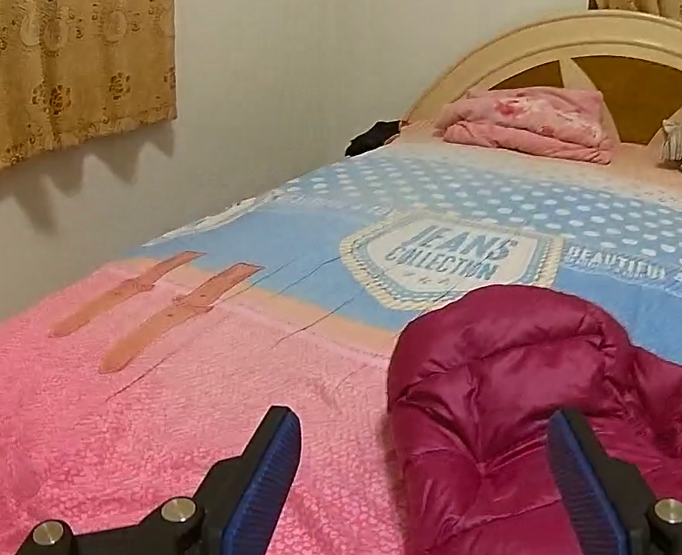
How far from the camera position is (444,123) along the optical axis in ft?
4.787

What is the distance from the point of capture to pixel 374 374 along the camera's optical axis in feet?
1.440

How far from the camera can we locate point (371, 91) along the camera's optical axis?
2036 millimetres

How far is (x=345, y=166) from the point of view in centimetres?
116.2

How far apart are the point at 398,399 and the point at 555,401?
0.108 meters

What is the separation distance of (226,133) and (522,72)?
1146mm

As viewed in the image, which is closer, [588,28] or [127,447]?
[127,447]

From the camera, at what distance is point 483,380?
0.297 meters

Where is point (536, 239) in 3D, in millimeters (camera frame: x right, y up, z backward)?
(310, 62, -724)

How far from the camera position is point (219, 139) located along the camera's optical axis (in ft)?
5.623

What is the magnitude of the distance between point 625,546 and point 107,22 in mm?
1529

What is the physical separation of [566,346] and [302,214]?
0.608m

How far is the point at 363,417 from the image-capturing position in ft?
1.272

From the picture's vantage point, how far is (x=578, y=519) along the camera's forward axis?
8.1 centimetres

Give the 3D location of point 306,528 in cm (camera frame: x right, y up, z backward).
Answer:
(-2.8, -16.3, -28.5)

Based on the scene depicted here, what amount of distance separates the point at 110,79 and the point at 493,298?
1.336 meters

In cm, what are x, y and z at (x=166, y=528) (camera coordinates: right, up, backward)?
(-3.2, -4.2, -7.1)

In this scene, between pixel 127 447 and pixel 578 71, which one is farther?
pixel 578 71

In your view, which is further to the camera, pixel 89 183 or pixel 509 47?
pixel 509 47

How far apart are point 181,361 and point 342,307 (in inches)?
7.63

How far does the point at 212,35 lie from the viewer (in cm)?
152.3

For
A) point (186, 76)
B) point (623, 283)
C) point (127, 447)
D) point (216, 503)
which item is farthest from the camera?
point (186, 76)

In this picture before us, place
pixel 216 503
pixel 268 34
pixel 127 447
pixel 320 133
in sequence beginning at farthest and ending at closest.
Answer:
pixel 320 133 > pixel 268 34 > pixel 127 447 > pixel 216 503
